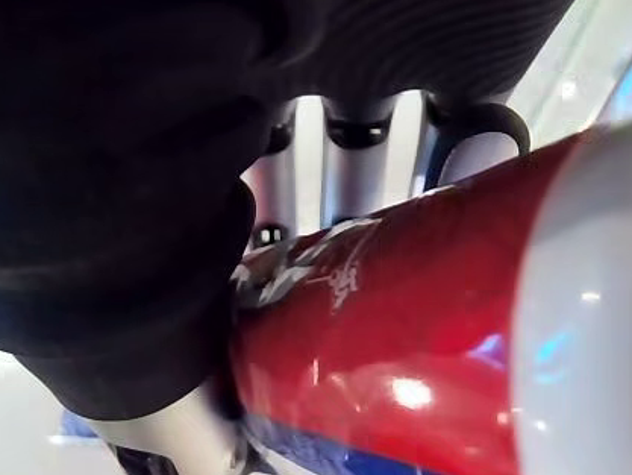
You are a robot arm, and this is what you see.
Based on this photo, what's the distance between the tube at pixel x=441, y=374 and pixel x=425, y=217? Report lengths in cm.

roughly 2.2cm

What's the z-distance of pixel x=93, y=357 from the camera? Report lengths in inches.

roughly 2.8in

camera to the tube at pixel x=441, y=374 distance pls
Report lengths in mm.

roughly 54mm

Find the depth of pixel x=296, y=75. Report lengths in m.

roughly 0.076m

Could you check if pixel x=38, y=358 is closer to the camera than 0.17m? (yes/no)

yes

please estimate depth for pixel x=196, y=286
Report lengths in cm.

roughly 7.0cm

